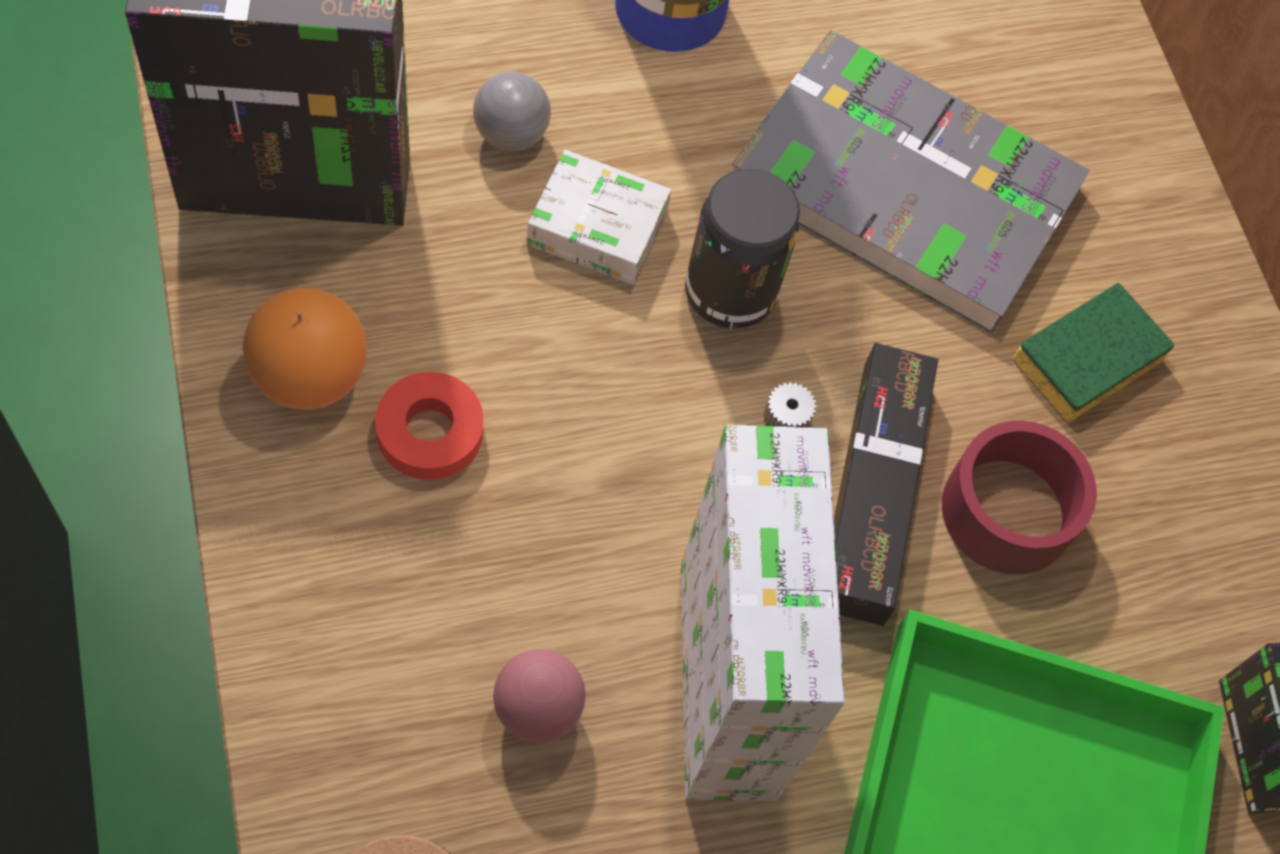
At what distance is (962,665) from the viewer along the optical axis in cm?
109.3

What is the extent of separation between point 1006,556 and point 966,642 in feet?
0.22

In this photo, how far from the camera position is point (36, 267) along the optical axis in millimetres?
2203

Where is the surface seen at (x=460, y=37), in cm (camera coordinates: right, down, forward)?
(-13.7, -29.7, 128.2)

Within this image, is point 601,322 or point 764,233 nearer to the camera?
point 764,233

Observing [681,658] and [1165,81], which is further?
[1165,81]

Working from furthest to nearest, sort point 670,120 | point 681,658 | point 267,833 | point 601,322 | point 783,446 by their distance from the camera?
point 670,120 → point 601,322 → point 681,658 → point 267,833 → point 783,446

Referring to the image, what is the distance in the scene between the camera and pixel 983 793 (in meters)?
1.06

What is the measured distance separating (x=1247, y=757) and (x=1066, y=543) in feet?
0.57

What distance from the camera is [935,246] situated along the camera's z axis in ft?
3.96

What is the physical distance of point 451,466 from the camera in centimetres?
110.8

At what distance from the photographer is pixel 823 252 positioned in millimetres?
1227

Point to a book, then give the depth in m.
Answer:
(913,178), 1.233 m

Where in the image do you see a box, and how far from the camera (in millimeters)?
[598,217], 1188 millimeters

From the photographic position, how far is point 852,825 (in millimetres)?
1035

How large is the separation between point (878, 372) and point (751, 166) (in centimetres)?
18.9

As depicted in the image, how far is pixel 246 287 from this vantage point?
1.17 m

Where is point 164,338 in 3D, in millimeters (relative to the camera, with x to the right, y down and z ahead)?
(-615, -114, 2175)

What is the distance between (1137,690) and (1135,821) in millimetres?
82
